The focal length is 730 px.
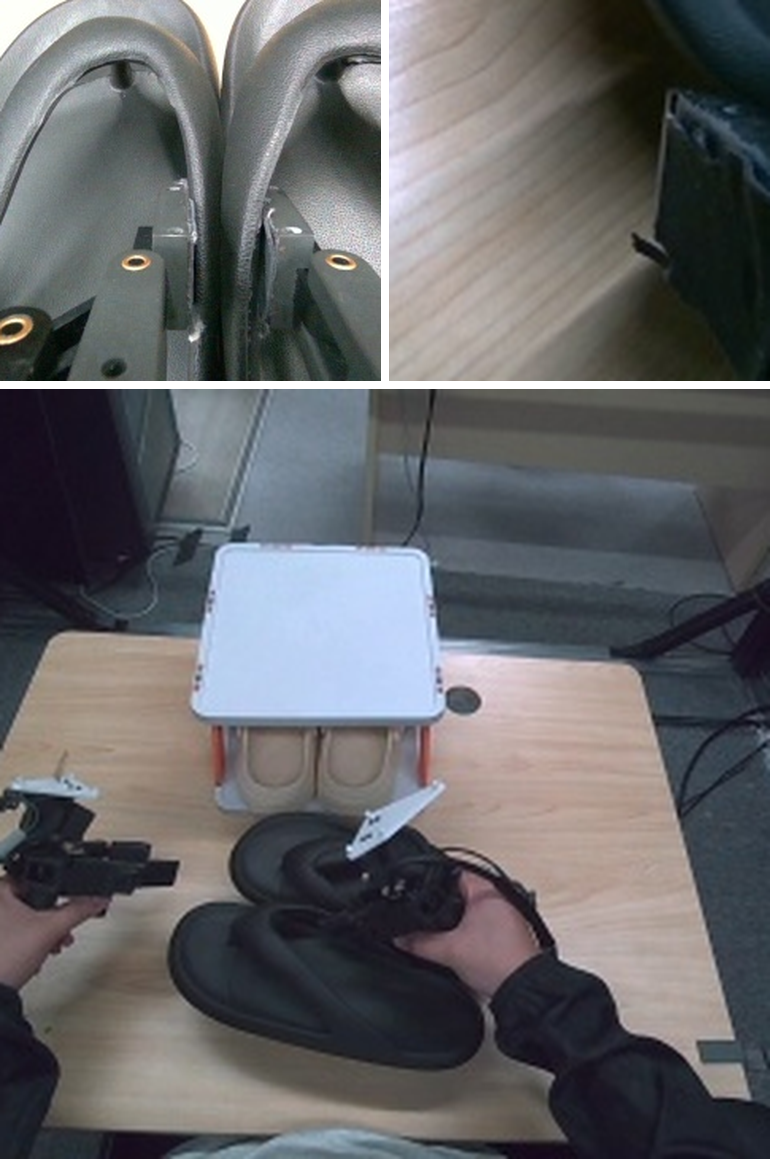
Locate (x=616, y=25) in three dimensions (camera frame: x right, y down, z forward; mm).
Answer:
(11, -51, 232)

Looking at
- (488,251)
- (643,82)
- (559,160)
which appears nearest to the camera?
(488,251)

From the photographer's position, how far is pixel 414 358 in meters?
0.16

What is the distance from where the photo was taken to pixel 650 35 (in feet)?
0.78

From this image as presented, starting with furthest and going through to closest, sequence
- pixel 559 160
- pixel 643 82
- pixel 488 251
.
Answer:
pixel 643 82 > pixel 559 160 > pixel 488 251

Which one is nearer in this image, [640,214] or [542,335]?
[542,335]

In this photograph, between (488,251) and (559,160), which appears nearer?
(488,251)

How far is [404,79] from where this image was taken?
0.599 feet

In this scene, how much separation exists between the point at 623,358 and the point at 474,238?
0.161 ft

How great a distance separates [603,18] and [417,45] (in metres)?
0.07

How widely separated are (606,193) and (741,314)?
119 mm

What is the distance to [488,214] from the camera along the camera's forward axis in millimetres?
185

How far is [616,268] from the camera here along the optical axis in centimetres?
20.2

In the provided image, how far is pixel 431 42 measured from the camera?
191 mm

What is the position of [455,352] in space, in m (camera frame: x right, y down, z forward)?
(-0.029, 0.037, 0.169)

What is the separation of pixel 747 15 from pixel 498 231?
0.08 m

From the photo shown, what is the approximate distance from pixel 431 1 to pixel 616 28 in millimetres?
63

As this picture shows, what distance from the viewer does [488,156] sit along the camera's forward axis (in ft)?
0.62

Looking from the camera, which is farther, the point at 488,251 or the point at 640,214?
the point at 640,214

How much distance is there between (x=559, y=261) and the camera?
19.3cm

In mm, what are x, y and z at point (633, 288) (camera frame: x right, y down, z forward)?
(13, 26, 204)

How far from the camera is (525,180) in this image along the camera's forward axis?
194mm

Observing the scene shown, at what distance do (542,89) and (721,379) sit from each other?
0.09 metres
